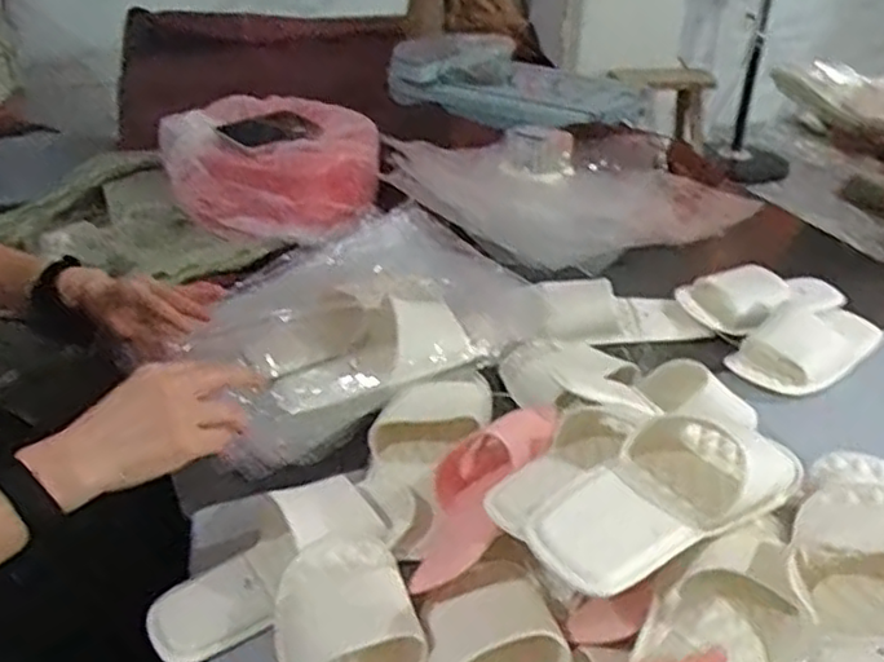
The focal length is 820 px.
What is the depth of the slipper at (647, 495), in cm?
58.0
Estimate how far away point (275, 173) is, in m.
1.199
